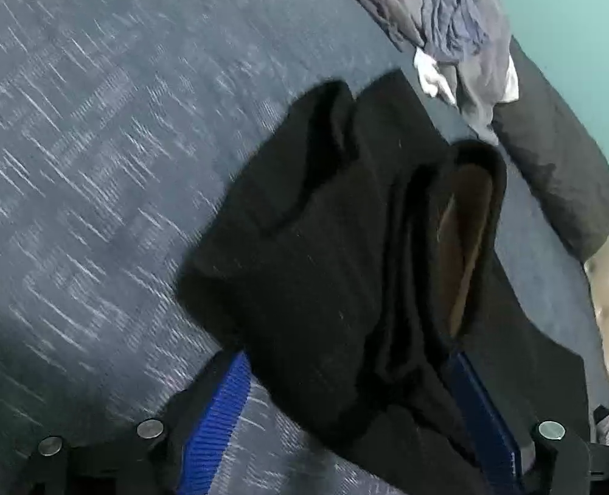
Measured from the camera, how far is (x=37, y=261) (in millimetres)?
85

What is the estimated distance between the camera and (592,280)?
1.045m

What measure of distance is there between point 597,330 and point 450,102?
37.26 inches

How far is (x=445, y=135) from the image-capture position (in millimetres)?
454

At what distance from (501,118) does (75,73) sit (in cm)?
91.3

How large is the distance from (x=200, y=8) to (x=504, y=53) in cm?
75.3

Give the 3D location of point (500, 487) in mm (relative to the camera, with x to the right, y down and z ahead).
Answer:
(41, 52, 61)

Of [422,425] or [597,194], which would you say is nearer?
[422,425]

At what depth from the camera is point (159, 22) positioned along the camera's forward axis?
149 mm

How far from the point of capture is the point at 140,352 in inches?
3.91

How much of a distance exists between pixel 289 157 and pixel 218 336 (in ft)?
0.307

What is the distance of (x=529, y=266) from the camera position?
577 millimetres

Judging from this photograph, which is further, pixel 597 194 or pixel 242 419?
pixel 597 194

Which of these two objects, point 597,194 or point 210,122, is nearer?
point 210,122

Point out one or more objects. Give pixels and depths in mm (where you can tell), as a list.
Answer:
- black garment (337, 234)
- blue patterned bed cover (45, 81)
- rolled dark grey duvet (550, 142): 817 mm

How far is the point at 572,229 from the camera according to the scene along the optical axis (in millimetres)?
938

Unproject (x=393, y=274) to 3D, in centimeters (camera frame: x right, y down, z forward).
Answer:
(3.7, 1.1, 15.2)

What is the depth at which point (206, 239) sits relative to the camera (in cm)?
13.1
